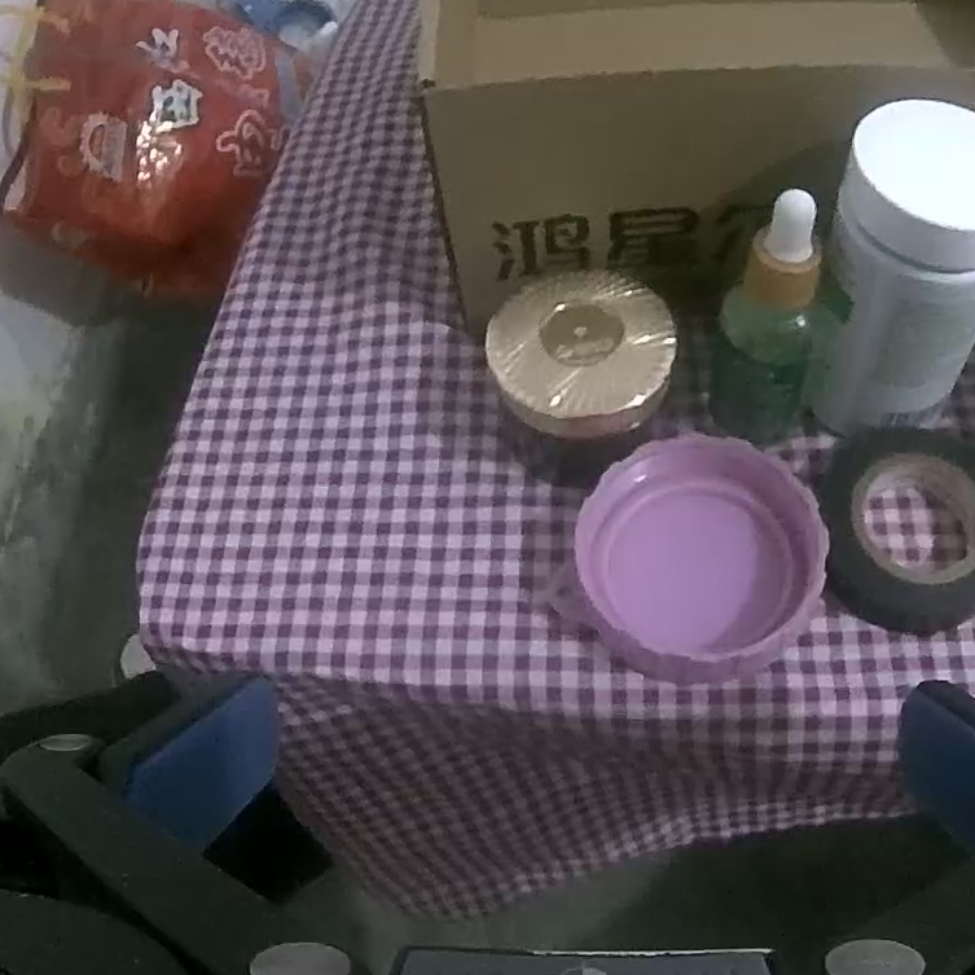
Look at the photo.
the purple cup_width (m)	0.070
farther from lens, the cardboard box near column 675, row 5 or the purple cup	cardboard box
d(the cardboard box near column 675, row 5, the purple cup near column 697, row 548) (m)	0.287
